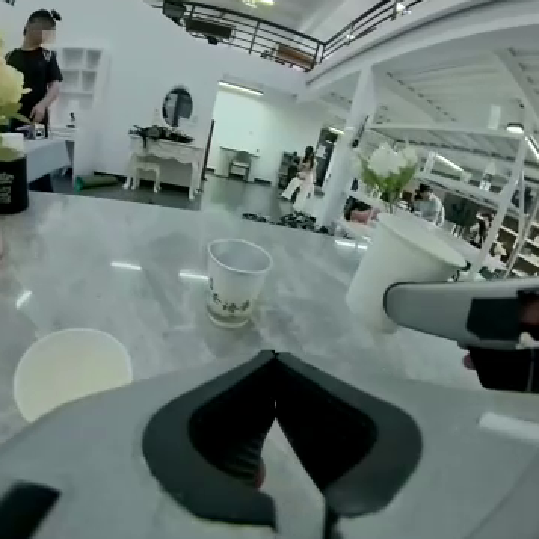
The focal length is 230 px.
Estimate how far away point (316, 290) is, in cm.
39.3
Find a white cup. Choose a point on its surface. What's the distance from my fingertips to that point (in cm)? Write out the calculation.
Where the fingertips would meet: pixel (292, 345), depth ≈ 11.0 cm
White cup: pixel (237, 298), depth ≈ 23.6 cm
Forward = object depth - fingertip depth = 23.6 - 11.0 = 12.6 cm
Right of the fingertips ≈ -4.9 cm
Down from the fingertips ≈ 0.8 cm
Total distance = √(forward² + right² + down²) = √(12.6² + (-4.9)² + 0.8²) = 13.5 cm
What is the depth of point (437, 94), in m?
2.731
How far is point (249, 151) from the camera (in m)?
5.098
